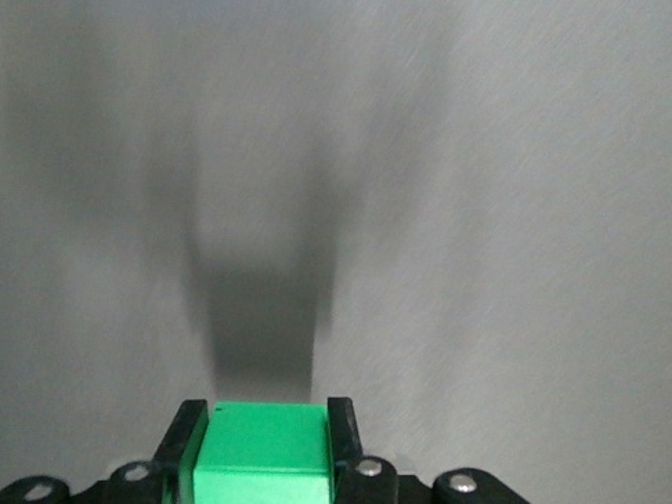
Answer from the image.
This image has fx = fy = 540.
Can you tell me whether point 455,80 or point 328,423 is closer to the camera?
point 328,423
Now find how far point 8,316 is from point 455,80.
7.0 in
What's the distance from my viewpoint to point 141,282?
7.3 in
